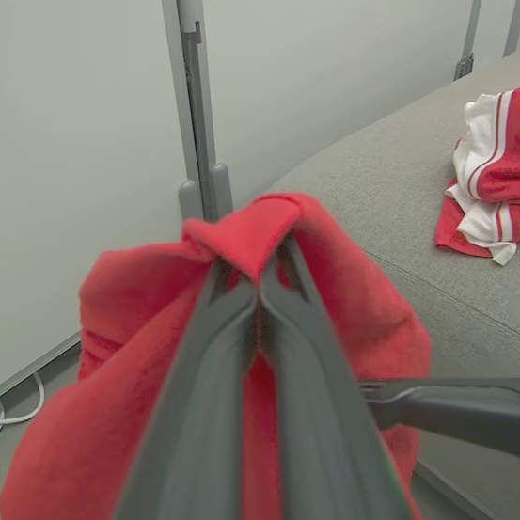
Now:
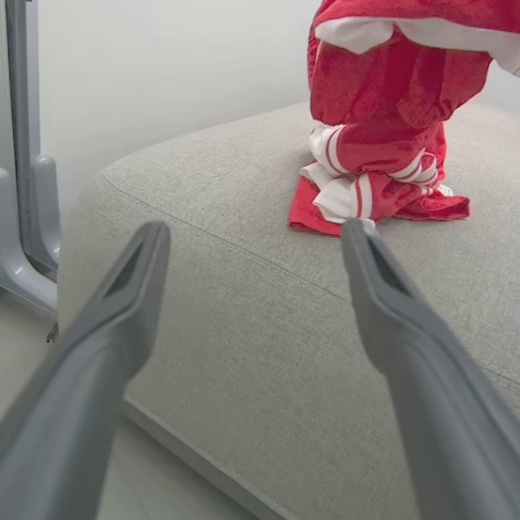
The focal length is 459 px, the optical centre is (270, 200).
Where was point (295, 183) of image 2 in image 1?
[441, 202]
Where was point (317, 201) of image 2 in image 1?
[460, 227]
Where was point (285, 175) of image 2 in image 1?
[431, 191]
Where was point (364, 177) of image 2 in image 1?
[504, 207]
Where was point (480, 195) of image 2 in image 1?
out of view
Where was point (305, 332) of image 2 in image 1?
[451, 340]
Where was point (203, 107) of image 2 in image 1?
[347, 93]
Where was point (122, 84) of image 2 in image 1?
[275, 90]
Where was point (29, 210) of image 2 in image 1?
[211, 207]
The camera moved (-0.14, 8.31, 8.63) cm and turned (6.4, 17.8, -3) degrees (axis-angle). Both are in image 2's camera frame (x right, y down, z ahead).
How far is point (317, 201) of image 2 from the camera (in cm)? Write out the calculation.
In image 1: (460, 227)
Lens distortion: small
With the camera's turn undone = (460, 227) rotated by (-6.4, -17.8, 3) degrees = (306, 281)
Parallax in y = 281 − 201 = 80 px
Pixels from centre = 281 − 200 = 81 px
Depth = (focal length × move down − pixels from centre × move ahead) ÷ parallax = (459 × 8.31 − 81 × 8.63) ÷ 80 = (3814.29 − 699.03) ÷ 80 = 3115.26 ÷ 80 = 38.9 cm
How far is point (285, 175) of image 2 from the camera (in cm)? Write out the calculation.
In image 1: (431, 191)
Lens distortion: small
With the camera's turn undone = (431, 191) rotated by (-6.4, -17.8, 3) degrees = (281, 246)
Parallax in y = 246 − 175 = 71 px
Pixels from centre = 246 − 200 = 46 px
Depth = (focal length × move down − pixels from centre × move ahead) ÷ parallax = (459 × 8.31 − 46 × 8.63) ÷ 71 = (3814.29 − 396.98) ÷ 71 = 3417.31 ÷ 71 = 48.1 cm
